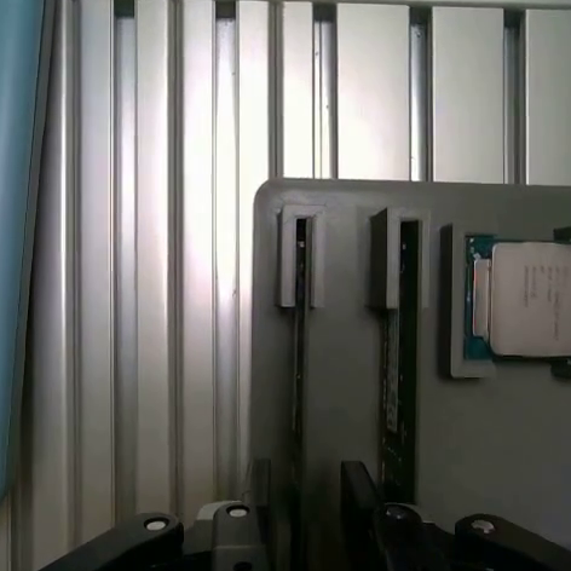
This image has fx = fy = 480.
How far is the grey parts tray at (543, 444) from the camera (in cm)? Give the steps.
Physical size ~ 13.3 cm
Opposite edges: (454, 184), (454, 520)
Size in pixels = 520 - 184 = 336 px
Distance from the camera = focal length * physical size / size in pixels = 480 * 13.3 / 336 = 19.0 cm
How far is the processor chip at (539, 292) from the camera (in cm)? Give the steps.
Physical size ~ 4.3 cm
Opposite edges: (538, 357), (541, 242)
Size in pixels = sqrt((541 - 538)**2 + (357 - 242)**2) = 115 px
Distance from the camera = focal length * physical size / size in pixels = 480 * 4.3 / 115 = 17.9 cm
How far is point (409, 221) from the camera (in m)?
0.163
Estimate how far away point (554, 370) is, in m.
0.187
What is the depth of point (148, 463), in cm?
18.9
